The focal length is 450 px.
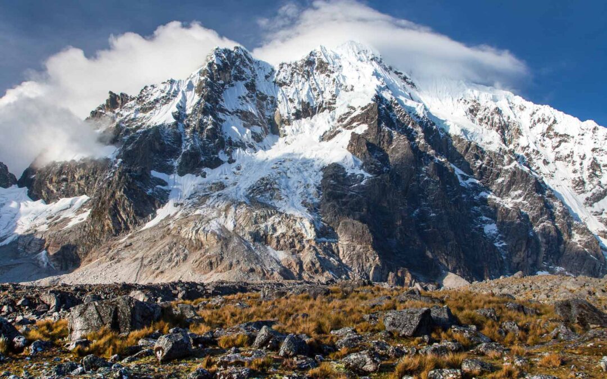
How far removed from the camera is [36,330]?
14602 mm

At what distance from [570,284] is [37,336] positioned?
105 feet

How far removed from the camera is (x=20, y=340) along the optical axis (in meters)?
12.7

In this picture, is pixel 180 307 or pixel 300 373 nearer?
pixel 300 373

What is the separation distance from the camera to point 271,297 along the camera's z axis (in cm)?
2884

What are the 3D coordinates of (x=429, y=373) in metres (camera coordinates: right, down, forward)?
(3.26, 4.78, 11.70)

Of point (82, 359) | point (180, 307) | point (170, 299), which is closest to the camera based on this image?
point (82, 359)

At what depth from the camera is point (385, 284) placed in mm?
56562

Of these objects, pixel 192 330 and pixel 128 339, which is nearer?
pixel 128 339

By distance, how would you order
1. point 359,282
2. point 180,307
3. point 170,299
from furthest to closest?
point 359,282 → point 170,299 → point 180,307

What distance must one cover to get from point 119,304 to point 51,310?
808 centimetres

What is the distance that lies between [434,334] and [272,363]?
283 inches

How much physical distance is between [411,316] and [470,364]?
4.54m

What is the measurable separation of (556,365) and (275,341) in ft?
26.6

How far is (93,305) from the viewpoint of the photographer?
15.4m

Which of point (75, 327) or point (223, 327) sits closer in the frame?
point (75, 327)

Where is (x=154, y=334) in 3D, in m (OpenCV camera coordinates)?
(-4.82, 4.72, 14.63)

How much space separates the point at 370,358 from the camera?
40.9ft

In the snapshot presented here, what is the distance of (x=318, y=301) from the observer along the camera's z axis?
24.4 m

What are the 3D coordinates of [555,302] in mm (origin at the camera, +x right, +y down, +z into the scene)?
(12027, 5402, 21562)

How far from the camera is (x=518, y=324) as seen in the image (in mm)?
18656

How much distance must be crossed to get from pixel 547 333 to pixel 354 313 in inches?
307

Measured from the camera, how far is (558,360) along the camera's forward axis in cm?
1273
